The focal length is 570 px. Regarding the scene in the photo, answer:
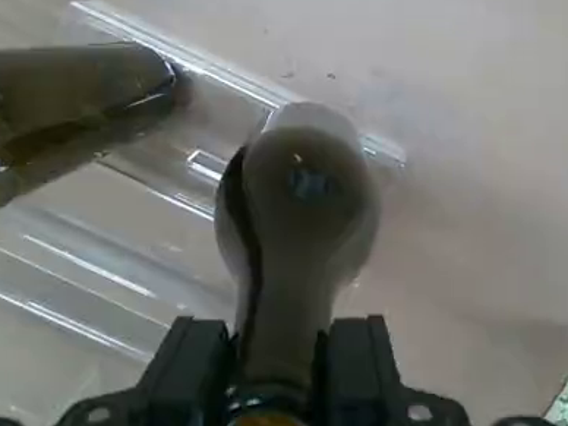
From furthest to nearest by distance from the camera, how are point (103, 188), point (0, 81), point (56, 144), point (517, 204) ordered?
1. point (103, 188)
2. point (517, 204)
3. point (56, 144)
4. point (0, 81)

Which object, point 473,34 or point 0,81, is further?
point 473,34

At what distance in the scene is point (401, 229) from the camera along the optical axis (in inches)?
18.81

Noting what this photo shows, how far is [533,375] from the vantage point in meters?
0.504

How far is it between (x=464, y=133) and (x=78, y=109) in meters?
0.298

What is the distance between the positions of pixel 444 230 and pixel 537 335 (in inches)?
5.07

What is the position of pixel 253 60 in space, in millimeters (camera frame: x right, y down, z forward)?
(-24, -123, 450)

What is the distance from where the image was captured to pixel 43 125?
25.9 centimetres

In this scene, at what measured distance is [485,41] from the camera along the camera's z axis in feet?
1.403

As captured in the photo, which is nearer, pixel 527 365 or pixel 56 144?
pixel 56 144

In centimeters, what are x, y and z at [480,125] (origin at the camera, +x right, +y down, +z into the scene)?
(16.0, -7.1, 44.6)

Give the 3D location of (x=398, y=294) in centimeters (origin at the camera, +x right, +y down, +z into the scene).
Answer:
(10.0, 7.1, 49.5)

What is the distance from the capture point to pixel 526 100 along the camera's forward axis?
17.21 inches

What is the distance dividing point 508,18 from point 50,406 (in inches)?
21.11

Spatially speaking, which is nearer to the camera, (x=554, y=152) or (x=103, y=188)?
(x=554, y=152)

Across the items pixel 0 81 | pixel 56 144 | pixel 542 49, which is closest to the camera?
pixel 0 81

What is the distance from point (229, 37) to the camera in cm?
44.7

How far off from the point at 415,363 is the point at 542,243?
0.504 feet

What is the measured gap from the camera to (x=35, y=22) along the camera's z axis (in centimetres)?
46.0

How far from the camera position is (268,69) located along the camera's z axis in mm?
451

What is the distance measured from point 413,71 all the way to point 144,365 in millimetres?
355

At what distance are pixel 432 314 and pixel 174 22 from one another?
1.076ft

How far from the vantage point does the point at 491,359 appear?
1.651ft
